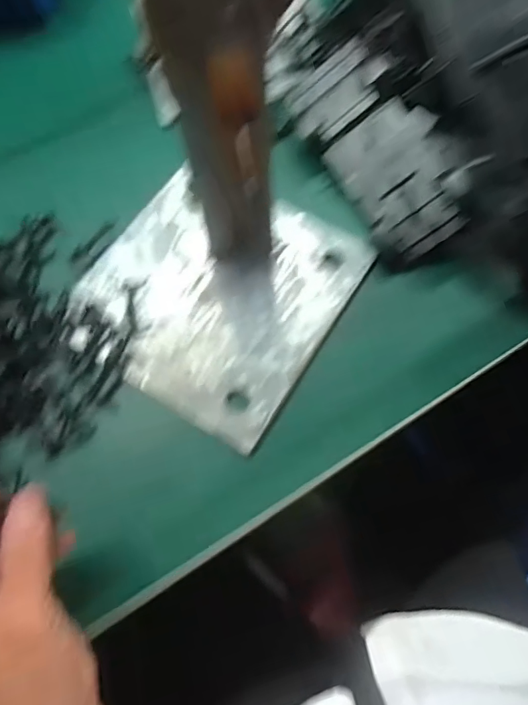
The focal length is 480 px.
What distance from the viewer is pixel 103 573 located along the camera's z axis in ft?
1.09

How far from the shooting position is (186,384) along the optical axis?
0.36 meters

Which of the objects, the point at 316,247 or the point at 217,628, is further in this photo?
the point at 217,628

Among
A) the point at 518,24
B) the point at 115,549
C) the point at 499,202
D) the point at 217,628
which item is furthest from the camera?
the point at 217,628

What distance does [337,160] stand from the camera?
42.7 cm

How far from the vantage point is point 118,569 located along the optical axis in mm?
334

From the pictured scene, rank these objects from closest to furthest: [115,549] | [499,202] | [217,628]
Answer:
[115,549]
[499,202]
[217,628]

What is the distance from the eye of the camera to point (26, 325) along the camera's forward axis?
1.236ft

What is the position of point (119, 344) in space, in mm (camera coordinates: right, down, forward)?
(-110, -6, 366)

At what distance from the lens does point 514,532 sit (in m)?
0.77

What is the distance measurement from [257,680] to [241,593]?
8.5 centimetres

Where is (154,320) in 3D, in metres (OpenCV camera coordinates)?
(-0.087, -0.026, 0.382)

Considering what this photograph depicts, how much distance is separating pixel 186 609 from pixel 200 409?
295 millimetres

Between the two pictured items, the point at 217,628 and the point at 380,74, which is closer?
the point at 380,74

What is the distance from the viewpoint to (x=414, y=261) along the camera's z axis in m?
0.40

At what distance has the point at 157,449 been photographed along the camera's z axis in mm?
365

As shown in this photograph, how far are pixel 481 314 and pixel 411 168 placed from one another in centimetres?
13.3

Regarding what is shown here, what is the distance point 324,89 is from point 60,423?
0.36 meters

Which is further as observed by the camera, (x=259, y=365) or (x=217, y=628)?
(x=217, y=628)

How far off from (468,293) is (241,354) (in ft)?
0.62

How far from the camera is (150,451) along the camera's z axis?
0.36m

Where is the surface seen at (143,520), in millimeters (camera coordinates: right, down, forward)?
(-88, 122, 351)

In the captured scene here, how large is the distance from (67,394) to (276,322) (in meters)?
0.17
